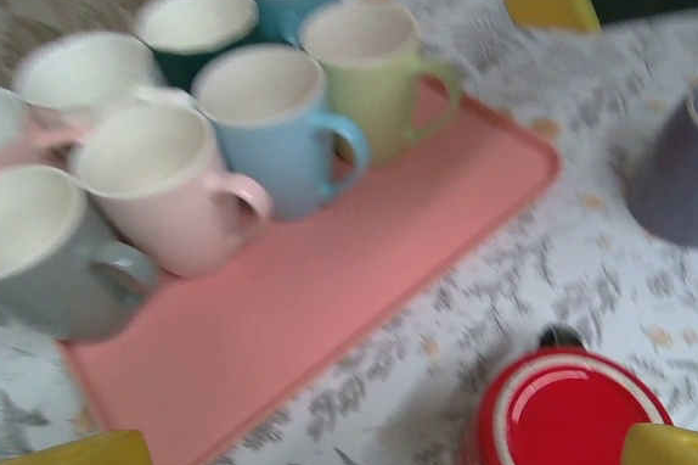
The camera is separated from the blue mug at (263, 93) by 33.4cm.
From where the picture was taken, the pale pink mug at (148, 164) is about 30.4cm away.
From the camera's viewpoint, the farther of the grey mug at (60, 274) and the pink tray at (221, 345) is the pink tray.
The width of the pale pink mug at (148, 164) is 7.8cm.
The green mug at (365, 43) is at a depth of 35.6cm.
